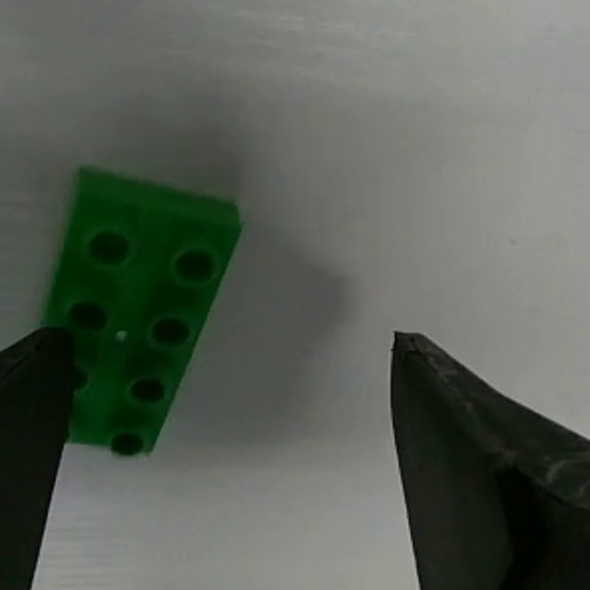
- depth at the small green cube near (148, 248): 14.6 centimetres.
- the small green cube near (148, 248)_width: 2.9 centimetres.
